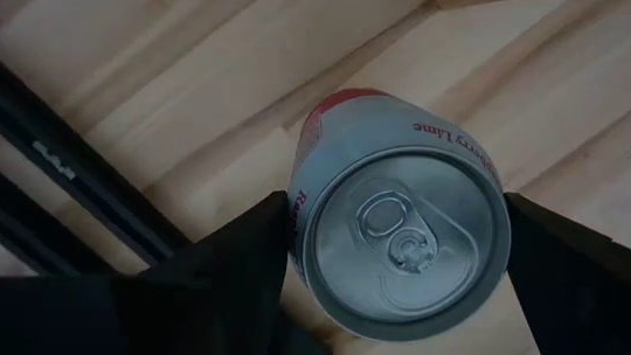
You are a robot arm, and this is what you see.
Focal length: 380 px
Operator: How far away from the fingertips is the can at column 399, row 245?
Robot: 0.016 m
